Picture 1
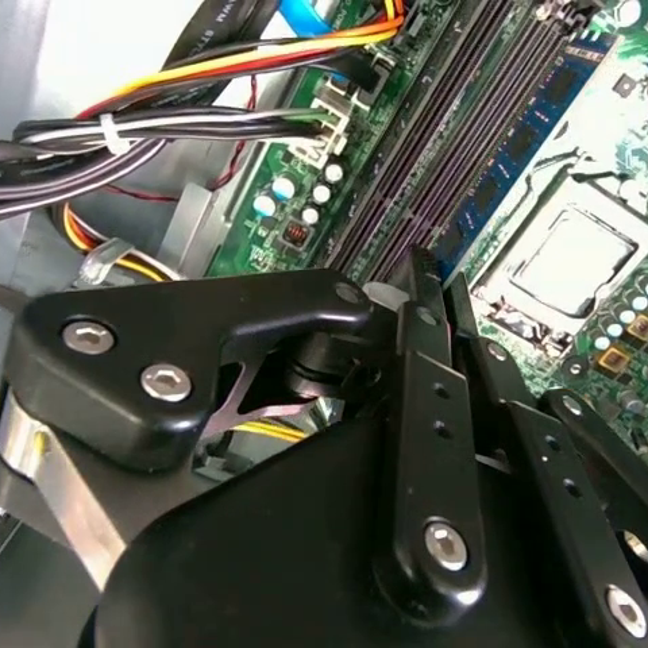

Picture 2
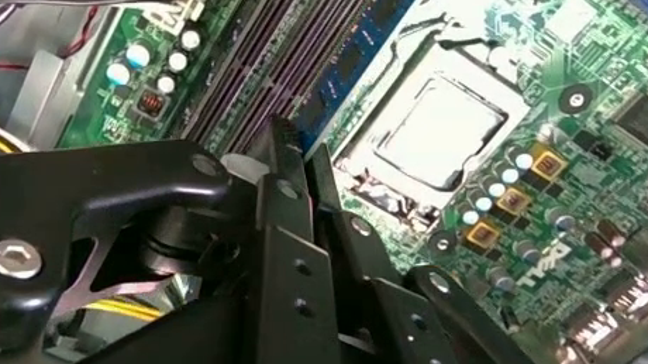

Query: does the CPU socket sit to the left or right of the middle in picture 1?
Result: right
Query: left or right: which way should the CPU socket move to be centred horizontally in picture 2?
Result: left
